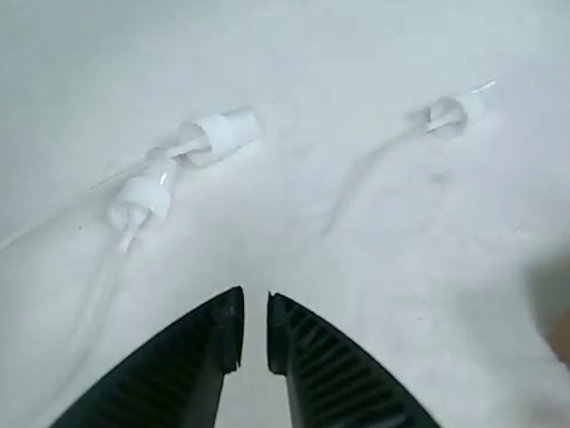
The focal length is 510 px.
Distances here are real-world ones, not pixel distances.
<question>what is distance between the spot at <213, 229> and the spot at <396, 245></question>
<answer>About 0.09m</answer>
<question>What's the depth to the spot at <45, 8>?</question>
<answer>About 0.35m</answer>
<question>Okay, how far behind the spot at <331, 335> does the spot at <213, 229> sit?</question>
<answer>About 0.13m</answer>
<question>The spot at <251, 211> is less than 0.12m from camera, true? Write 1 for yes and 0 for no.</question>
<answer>0</answer>
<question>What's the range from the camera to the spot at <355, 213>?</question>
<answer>About 0.26m</answer>
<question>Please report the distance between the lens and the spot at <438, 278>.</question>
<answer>About 0.24m</answer>
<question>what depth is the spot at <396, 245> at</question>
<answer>About 0.25m</answer>
